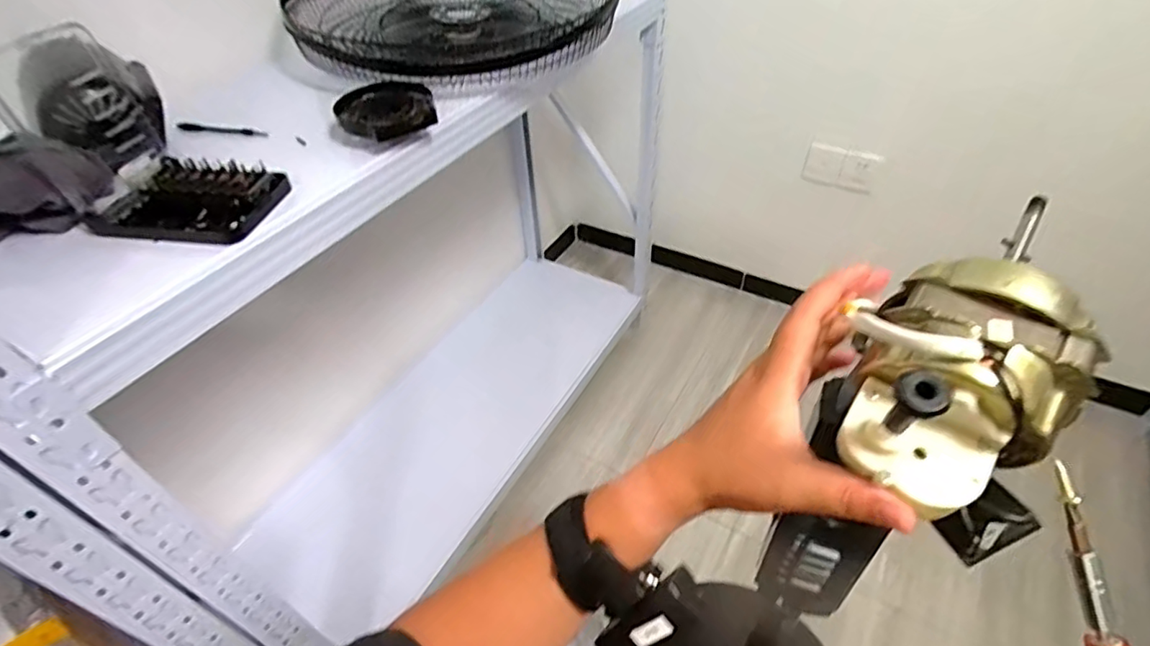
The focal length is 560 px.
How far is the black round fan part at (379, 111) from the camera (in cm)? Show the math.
Edges: (337, 121), (433, 97)
True size ≈ 12.1 cm
Apparent size = √((433 − 337)² + (121 − 97)²) = 99 px
Distance = focal length × true size / apparent size = 560 × 12.1 / 99 = 68.4 cm
